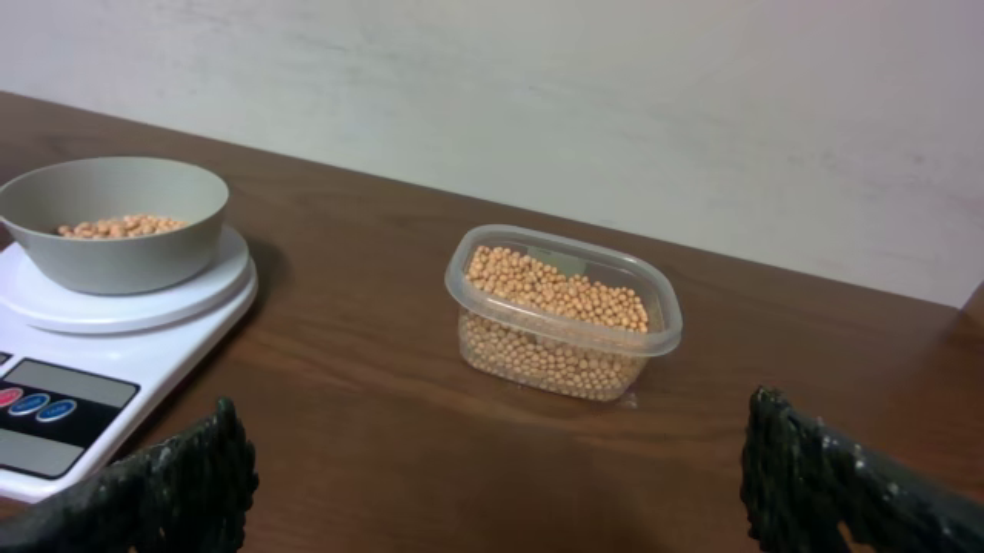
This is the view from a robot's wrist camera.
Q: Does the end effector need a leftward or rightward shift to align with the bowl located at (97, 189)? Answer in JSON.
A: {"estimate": "left"}
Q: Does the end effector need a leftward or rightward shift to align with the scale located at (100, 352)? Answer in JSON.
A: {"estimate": "left"}
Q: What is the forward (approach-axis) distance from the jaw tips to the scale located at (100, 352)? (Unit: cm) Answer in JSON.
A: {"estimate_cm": 16.4}
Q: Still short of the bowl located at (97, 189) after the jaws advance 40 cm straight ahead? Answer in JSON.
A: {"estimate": false}
